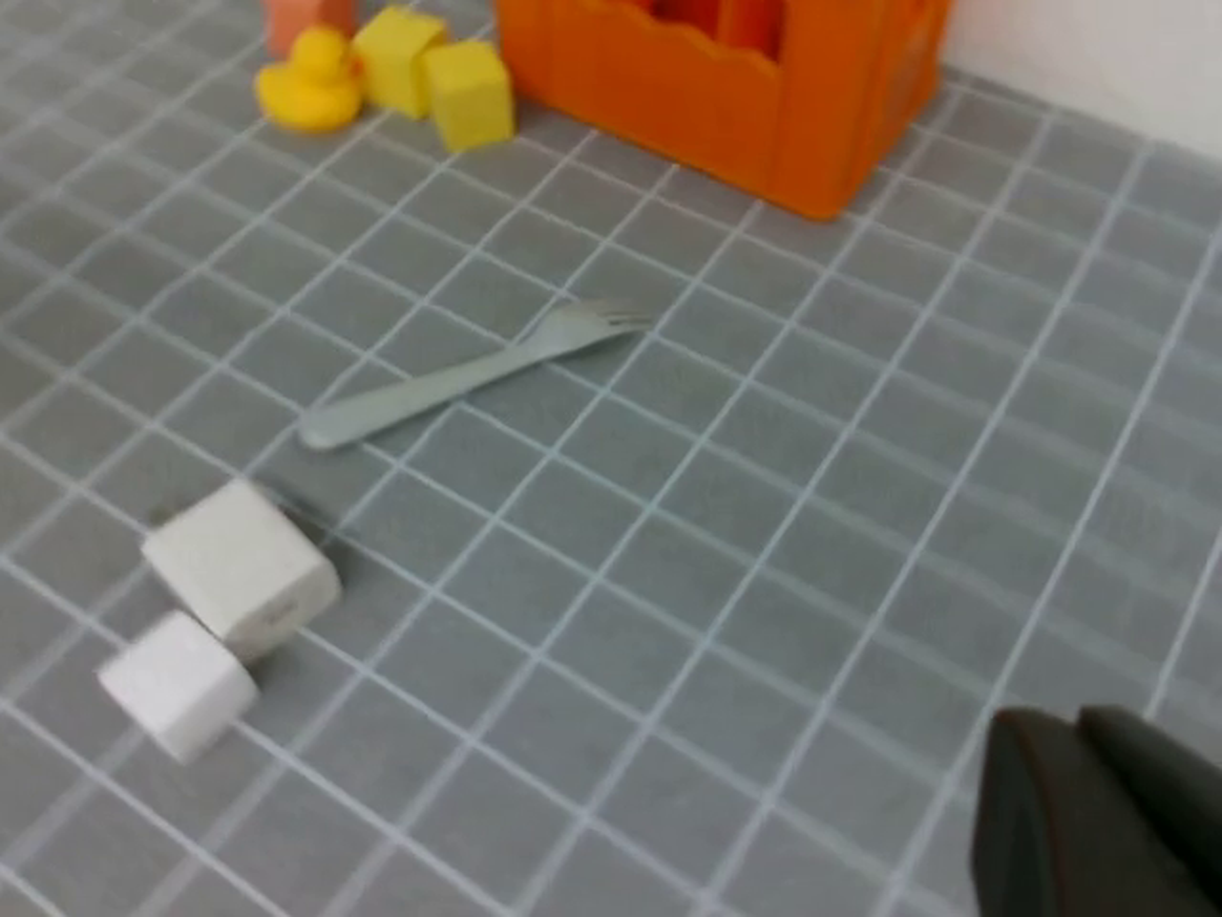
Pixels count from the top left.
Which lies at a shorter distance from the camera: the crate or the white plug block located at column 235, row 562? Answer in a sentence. The white plug block is nearer the lens.
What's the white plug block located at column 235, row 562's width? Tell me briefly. About 5.9 centimeters across.
